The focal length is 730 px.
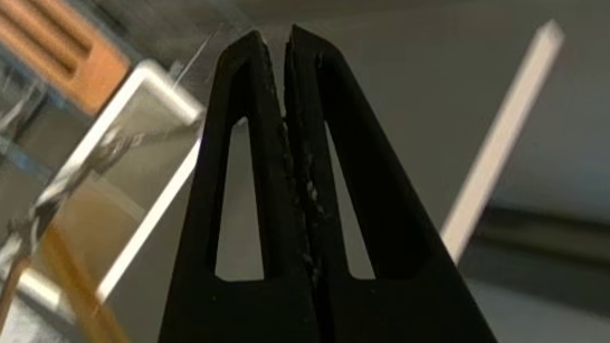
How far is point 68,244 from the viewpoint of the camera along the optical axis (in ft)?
1.584

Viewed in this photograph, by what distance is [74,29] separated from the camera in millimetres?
430

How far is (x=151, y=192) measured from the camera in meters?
0.486

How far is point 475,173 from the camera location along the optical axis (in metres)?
0.352

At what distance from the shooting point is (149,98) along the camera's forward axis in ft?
1.543
